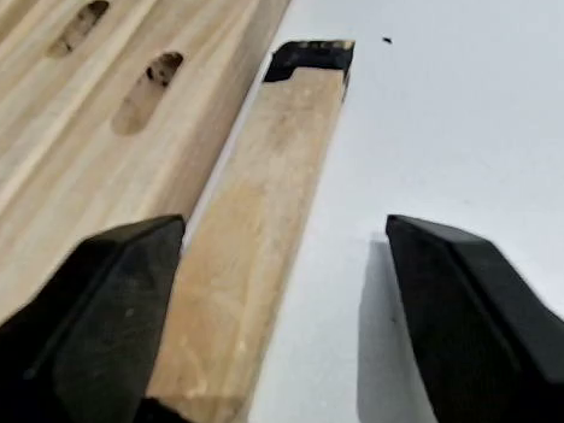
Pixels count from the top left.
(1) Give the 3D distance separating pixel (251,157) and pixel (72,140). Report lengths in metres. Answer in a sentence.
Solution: The Euclidean distance from pixel (251,157) to pixel (72,140) measures 0.052 m.
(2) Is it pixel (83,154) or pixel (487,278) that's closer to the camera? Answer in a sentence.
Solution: Of pixel (83,154) and pixel (487,278), the lower depth value goes to pixel (487,278).
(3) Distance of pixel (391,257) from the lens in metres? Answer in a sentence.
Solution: The camera is separated from pixel (391,257) by 0.098 m.
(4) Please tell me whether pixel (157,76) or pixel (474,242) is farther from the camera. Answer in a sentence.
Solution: Between pixel (474,242) and pixel (157,76), the one that lies farther from the camera is pixel (157,76).
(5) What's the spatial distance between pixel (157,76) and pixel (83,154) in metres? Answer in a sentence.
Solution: Pixel (157,76) and pixel (83,154) sit about 0.034 m from each other.
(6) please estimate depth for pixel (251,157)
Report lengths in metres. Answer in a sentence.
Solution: Looking through the camera, pixel (251,157) is about 0.104 m away.
